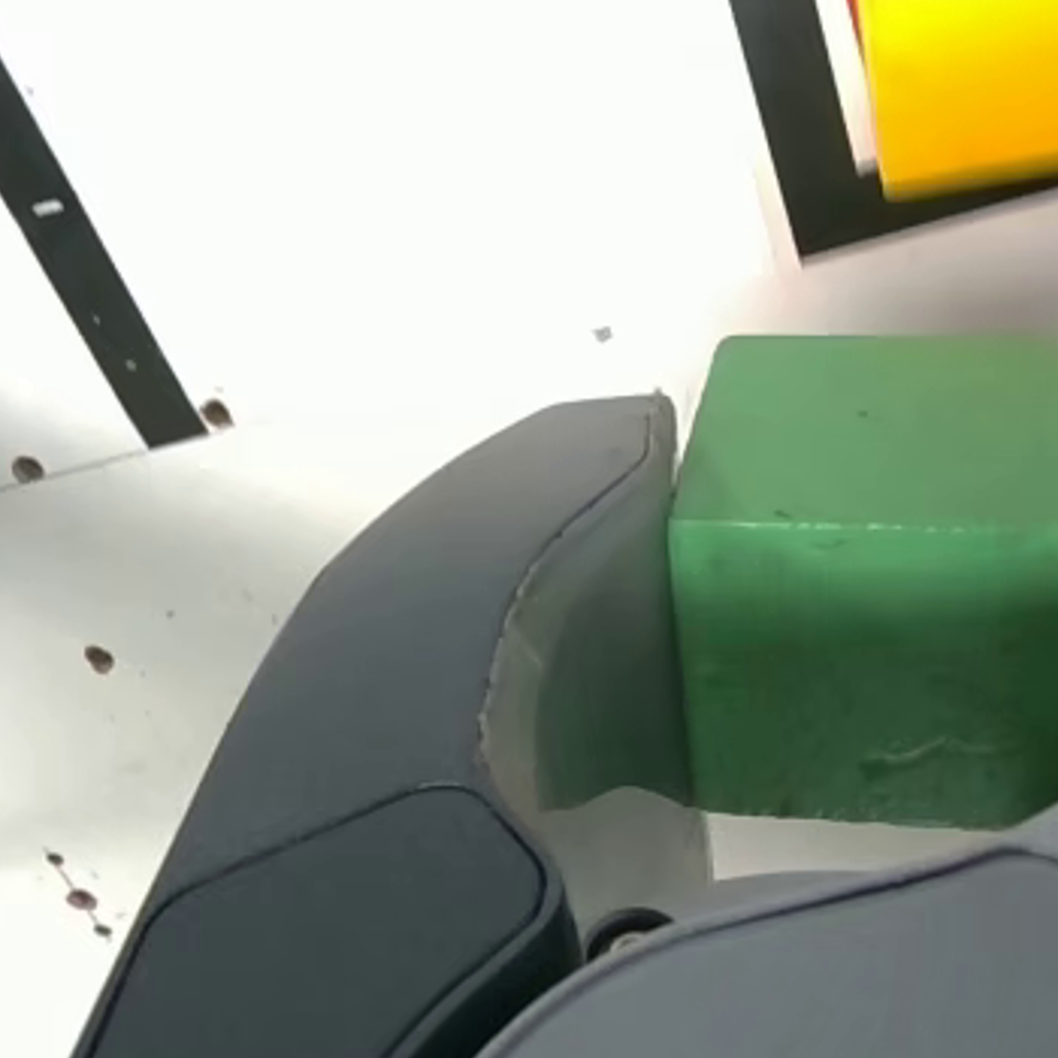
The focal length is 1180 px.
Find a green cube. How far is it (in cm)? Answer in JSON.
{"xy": [887, 639], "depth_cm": 11.1}
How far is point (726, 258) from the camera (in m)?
0.286
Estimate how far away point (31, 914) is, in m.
0.438
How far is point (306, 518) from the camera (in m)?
0.337
